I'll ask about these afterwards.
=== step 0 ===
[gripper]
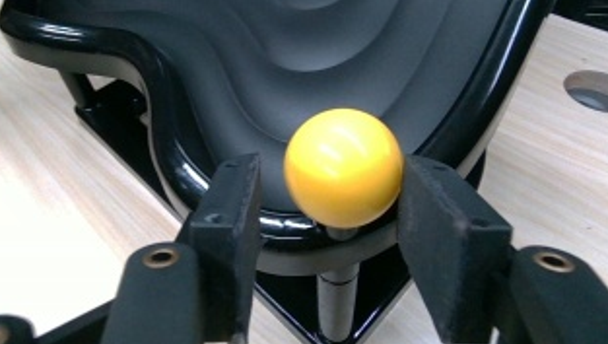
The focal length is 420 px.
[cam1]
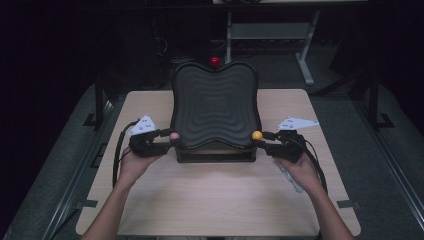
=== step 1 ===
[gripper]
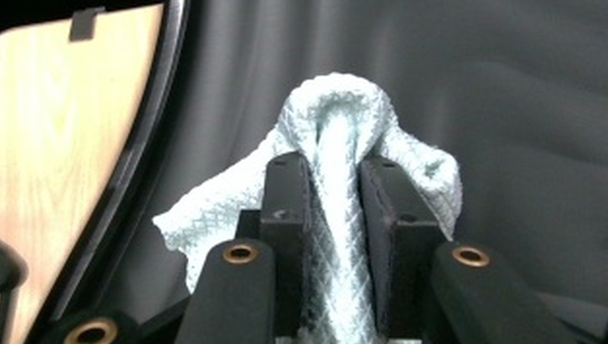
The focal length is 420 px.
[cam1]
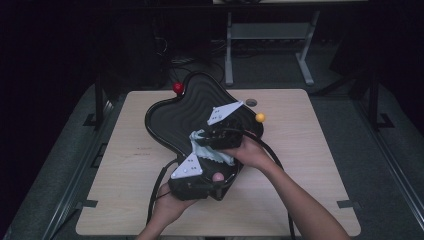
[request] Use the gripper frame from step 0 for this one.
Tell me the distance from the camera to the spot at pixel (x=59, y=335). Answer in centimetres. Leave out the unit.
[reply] 6.1
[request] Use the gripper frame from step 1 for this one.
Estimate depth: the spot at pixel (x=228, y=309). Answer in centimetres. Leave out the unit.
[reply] 5.6
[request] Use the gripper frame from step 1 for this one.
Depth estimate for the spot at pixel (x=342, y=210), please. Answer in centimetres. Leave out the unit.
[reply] 9.1
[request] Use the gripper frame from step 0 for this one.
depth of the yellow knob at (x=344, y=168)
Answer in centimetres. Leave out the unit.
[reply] 10.8
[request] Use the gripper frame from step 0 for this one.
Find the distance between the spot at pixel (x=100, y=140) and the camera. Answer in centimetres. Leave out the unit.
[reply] 30.2
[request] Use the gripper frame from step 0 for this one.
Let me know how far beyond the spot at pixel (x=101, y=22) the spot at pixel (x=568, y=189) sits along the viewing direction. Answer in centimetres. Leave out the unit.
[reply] 5.4
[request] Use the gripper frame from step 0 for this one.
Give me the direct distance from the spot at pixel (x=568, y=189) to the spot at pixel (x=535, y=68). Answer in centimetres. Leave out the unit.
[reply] 12.3
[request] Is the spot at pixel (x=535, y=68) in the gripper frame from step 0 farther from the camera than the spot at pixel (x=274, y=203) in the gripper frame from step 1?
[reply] Yes.
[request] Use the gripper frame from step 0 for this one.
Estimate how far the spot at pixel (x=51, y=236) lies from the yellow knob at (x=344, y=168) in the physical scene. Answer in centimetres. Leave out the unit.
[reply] 22.8
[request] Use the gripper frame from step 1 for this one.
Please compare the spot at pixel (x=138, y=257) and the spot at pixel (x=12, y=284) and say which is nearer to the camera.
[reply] spot at pixel (x=12, y=284)
